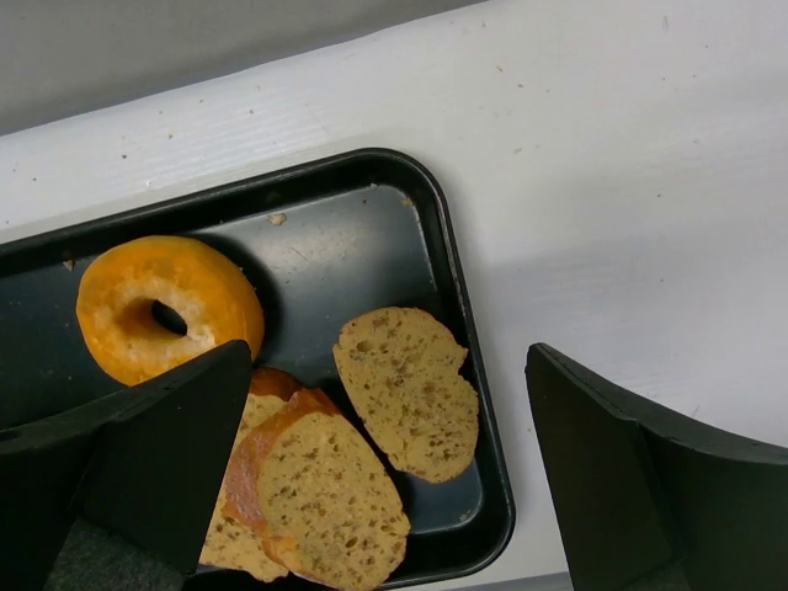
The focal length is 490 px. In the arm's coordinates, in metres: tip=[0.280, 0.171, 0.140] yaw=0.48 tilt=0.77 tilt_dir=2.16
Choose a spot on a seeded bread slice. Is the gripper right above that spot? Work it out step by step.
Seeded bread slice: at (398, 357)
Where the gripper would land: (413, 312)
Gap right in the image ≈ -0.008 m
Gap up in the image ≈ -0.023 m
Image right, in the arm's axes = (cos(yaw), sin(yaw)) = (cos(0.48), sin(0.48)) = (0.887, 0.462)
Image up, in the arm's axes = (-sin(yaw), cos(yaw)) = (-0.462, 0.887)
Move = gap right × image right + gap up × image up = -0.008 × (0.887, 0.462) + (-0.023) × (-0.462, 0.887) = (0.004, -0.024) m
Goal = tip + move = (0.280, 0.171) + (0.004, -0.024) = (0.284, 0.147) m
Length of the move = √(0.004² + (-0.024)²) = 0.024 m
Lined up (within 0.02 m)? 0.024 ≥ 0.02, so no
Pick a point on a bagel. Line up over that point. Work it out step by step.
Bagel: at (176, 271)
Where the gripper would land: (413, 312)
Gap right in the image ≈ -0.119 m
Gap up in the image ≈ 0.019 m
Image right, in the arm's axes = (cos(yaw), sin(yaw)) = (cos(0.48), sin(0.48)) = (0.887, 0.462)
Image up, in the arm's axes = (-sin(yaw), cos(yaw)) = (-0.462, 0.887)
Move = gap right × image right + gap up × image up = -0.119 × (0.887, 0.462) + 0.019 × (-0.462, 0.887) = (-0.114, -0.038) m
Goal = tip + move = (0.280, 0.171) + (-0.114, -0.038) = (0.166, 0.133) m
Length of the move = √((-0.114)² + (-0.038)²) = 0.120 m
Lined up before moving (within 0.02 m)? 0.120 ≥ 0.02, so no
